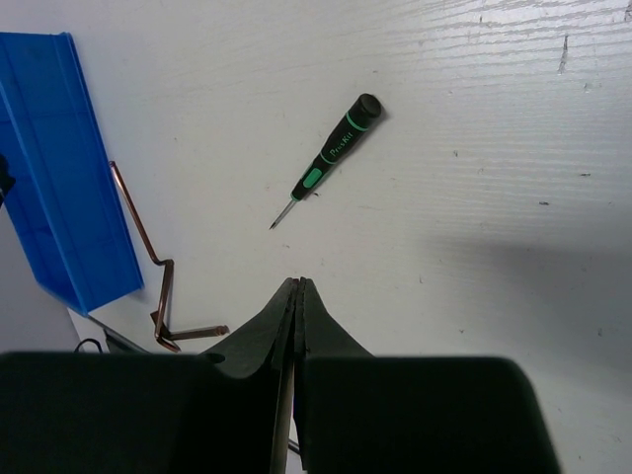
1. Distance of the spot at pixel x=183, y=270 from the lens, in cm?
Looks like 46.5 cm.
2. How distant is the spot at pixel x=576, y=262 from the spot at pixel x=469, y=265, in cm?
My estimate is 5.5 cm.
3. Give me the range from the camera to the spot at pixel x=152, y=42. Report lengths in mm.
The spot at pixel x=152, y=42 sits about 351 mm away.
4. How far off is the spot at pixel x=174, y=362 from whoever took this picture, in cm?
The spot at pixel x=174, y=362 sits about 3.3 cm away.
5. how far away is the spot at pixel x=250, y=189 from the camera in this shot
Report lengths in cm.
Around 33.5 cm.
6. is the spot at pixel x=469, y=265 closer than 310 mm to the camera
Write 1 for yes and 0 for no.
1
